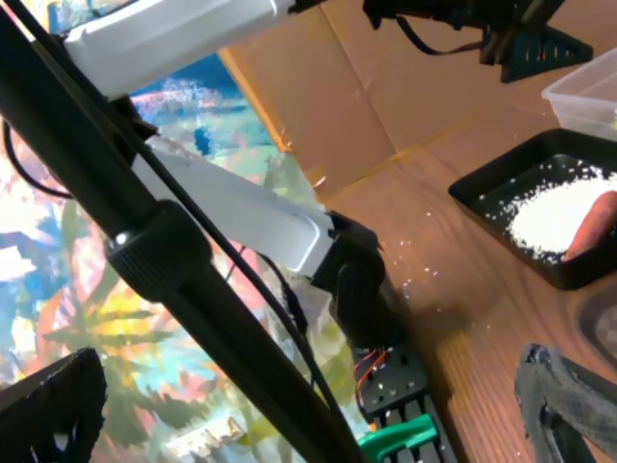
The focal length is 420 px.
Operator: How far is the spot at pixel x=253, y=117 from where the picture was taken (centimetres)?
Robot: Around 94.4 centimetres.
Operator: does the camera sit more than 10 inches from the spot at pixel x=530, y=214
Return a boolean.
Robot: true
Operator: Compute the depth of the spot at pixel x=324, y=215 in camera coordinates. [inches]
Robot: Around 16.9 inches.
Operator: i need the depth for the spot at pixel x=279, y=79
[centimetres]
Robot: Maybe 90.0 centimetres.
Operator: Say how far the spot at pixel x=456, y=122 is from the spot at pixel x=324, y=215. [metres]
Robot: About 0.648 metres.
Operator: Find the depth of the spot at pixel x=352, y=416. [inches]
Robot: That's 16.3 inches.
